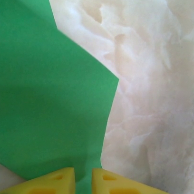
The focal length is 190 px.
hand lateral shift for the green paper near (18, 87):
Left: 0.026 m
